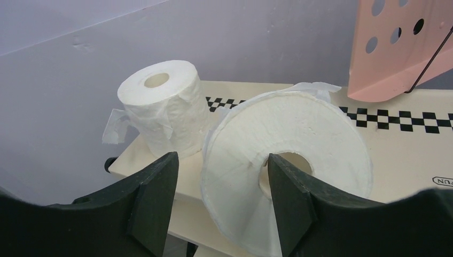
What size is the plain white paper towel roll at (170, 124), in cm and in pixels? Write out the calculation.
Real size ≈ 14.3 cm
Endpoints: (151, 66), (181, 157)
Apparent size = √((181 - 151)² + (157 - 66)²) = 96 px
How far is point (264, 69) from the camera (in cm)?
60.5
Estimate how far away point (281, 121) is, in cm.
15.3
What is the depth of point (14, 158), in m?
0.532
